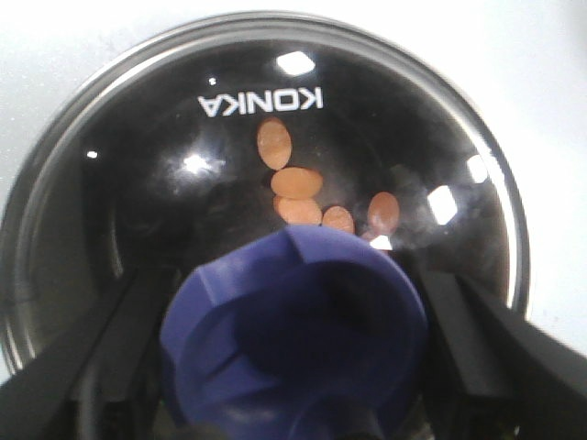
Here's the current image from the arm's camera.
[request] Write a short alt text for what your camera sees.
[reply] A dark blue cup-like object is held over a shiny black round surface with several small orange-brown oval pieces on it.
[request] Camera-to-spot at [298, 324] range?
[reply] approximately 94 millimetres
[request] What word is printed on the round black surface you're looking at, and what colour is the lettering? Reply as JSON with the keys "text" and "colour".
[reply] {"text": "KONKA", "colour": "white"}
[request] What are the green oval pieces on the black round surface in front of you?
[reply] The small oval pieces aren't green but orange-brown, and they look like nuts or beans.
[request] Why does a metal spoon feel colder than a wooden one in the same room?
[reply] Metal conducts heat away from your hand faster than wood does, so it feels colder even at the same temperature.
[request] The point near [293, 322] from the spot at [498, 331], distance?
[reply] approximately 39 millimetres
